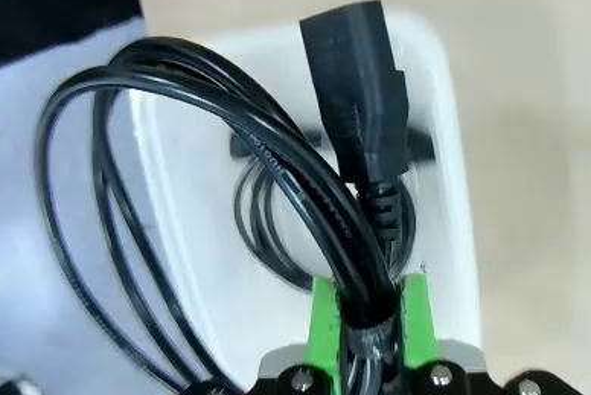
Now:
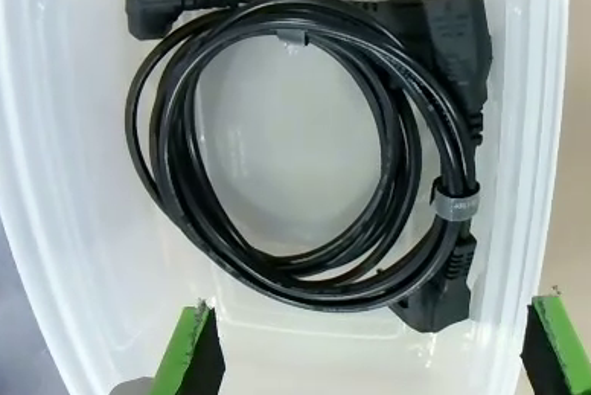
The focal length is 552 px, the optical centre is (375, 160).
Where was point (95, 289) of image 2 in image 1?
[225, 314]
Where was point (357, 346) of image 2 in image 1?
hidden
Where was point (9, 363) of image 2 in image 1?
out of view
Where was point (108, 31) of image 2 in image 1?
[216, 156]
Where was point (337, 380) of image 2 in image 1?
hidden
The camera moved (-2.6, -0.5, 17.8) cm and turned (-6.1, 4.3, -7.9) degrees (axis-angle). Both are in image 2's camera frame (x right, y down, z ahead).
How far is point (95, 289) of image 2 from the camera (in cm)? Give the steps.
In image 1: (225, 314)
Lens distortion: too large to triangulate
Estimated depth ≈ 25.1 cm
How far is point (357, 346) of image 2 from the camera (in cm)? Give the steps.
In image 1: hidden, so can't triangulate
Estimated depth ≈ 33.5 cm
